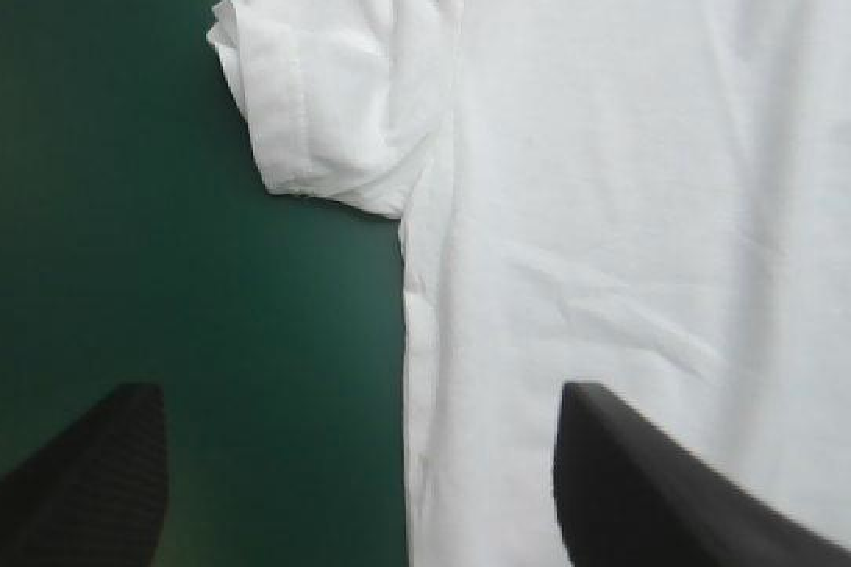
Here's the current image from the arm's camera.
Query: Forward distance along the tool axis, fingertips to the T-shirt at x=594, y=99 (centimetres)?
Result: about 22.6 cm
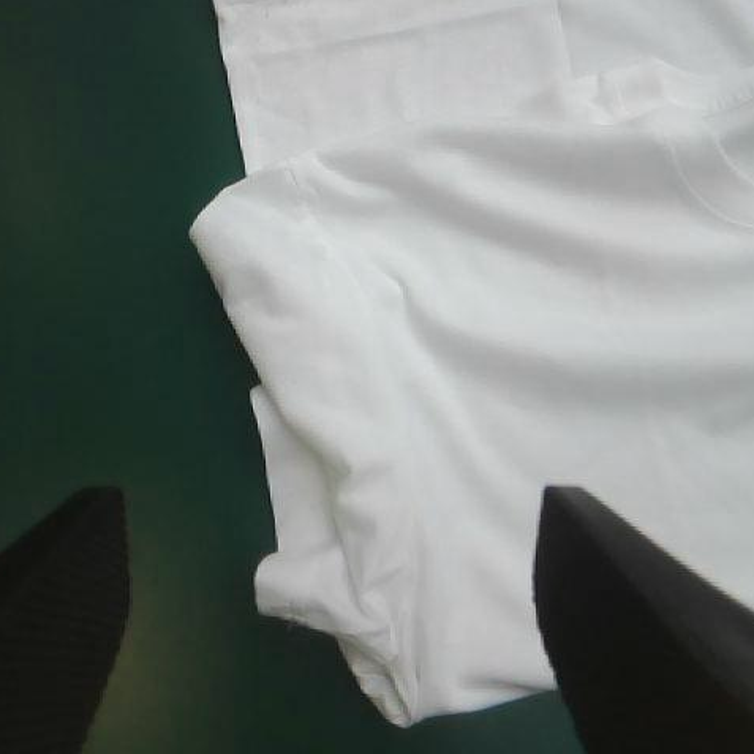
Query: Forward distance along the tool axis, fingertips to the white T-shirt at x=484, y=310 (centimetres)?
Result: about 23.6 cm
